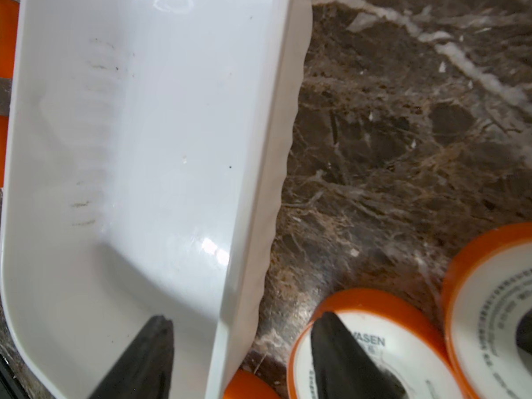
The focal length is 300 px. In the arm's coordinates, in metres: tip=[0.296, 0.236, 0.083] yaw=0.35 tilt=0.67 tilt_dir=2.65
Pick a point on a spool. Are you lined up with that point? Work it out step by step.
Spool: pixel (530, 267)
Going straight down, the gripper lands at: (306, 264)
Gap right in the image ≈ 0.085 m
Gap up in the image ≈ 0.017 m
Image right, in the arm's axes = (cos(yaw), sin(yaw)) = (cos(0.35), sin(0.35)) = (0.939, 0.343)
Image up, in the arm's axes = (-sin(yaw), cos(yaw)) = (-0.343, 0.939)
Move = gap right × image right + gap up × image up = 0.085 × (0.939, 0.343) + 0.017 × (-0.343, 0.939) = (0.074, 0.045) m
Goal = tip + move = (0.296, 0.236) + (0.074, 0.045) = (0.370, 0.281) m
Length of the move = √(0.074² + 0.045²) = 0.087 m
Lined up (within 0.02 m)? 0.087 ≥ 0.02, so no
